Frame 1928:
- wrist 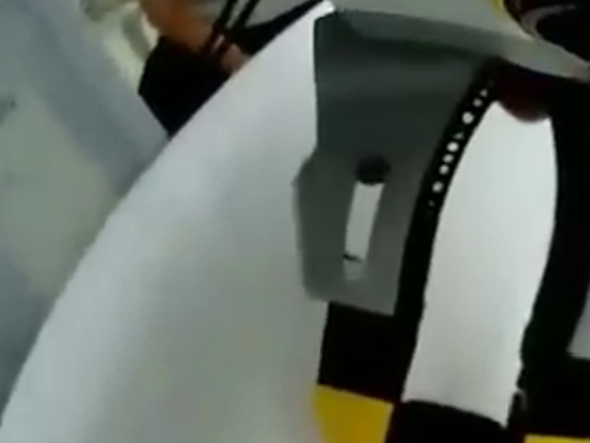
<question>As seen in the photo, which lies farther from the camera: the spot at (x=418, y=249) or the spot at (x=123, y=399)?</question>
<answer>The spot at (x=123, y=399).</answer>
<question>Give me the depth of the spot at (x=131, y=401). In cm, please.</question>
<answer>About 16.1 cm.</answer>
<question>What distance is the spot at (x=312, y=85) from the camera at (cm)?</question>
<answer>About 28.1 cm.</answer>
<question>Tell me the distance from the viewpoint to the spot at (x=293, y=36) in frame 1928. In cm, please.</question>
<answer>About 33.5 cm.</answer>
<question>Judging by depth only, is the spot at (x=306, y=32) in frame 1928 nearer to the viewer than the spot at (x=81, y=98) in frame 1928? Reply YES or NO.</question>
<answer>NO.</answer>
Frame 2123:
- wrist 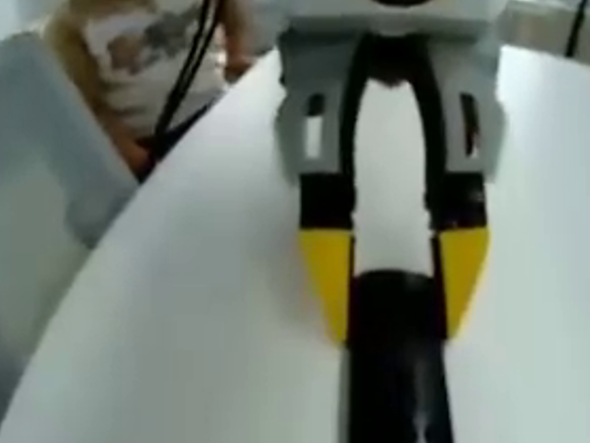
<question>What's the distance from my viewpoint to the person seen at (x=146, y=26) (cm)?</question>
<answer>About 89.8 cm.</answer>
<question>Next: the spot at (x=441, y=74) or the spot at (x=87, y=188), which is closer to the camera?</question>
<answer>The spot at (x=441, y=74).</answer>
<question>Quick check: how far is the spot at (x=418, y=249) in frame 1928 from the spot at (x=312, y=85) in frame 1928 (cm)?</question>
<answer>About 20.9 cm.</answer>
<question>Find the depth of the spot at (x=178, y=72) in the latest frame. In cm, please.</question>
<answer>About 100.2 cm.</answer>
